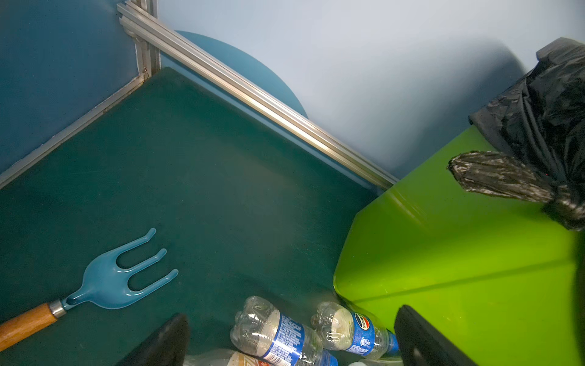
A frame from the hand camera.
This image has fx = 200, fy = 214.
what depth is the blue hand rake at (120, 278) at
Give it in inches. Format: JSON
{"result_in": 10.1}
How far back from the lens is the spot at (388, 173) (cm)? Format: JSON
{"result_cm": 49.2}
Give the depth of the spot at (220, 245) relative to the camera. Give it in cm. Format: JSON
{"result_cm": 33.4}
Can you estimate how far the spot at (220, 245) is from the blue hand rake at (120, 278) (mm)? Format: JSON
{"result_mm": 128}
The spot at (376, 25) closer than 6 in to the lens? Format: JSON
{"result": false}
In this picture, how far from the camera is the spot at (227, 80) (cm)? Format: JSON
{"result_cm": 39.8}
